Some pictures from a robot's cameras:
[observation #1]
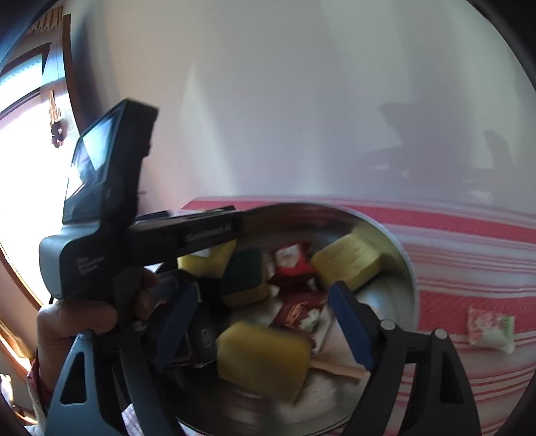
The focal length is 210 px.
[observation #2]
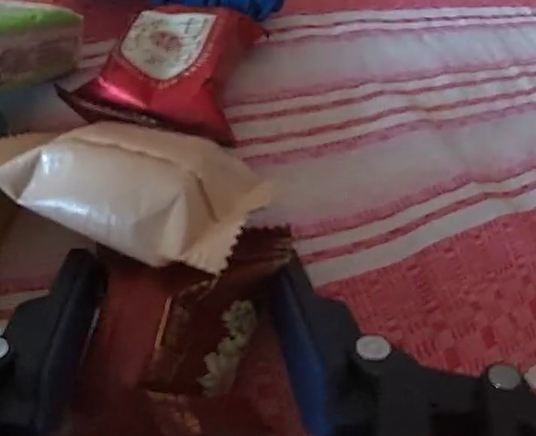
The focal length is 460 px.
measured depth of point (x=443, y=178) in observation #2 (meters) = 0.157
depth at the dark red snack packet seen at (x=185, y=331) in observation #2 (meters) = 0.094
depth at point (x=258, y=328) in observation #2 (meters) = 0.121
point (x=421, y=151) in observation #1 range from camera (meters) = 0.233
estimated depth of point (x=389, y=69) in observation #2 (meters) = 0.183
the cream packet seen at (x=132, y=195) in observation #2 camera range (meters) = 0.094
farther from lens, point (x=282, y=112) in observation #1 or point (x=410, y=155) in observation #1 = point (x=282, y=112) in observation #1
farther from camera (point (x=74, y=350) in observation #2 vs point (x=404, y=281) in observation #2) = point (x=404, y=281) in observation #2
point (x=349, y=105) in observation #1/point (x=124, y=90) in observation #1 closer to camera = point (x=349, y=105) in observation #1
